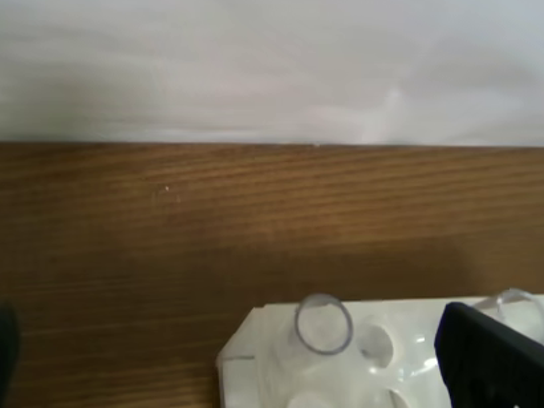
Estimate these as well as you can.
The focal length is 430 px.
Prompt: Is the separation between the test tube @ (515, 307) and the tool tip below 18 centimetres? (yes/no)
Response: Yes

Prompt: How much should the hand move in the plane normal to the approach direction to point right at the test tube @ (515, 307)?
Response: Right by 11.5 centimetres, down by 5.4 centimetres

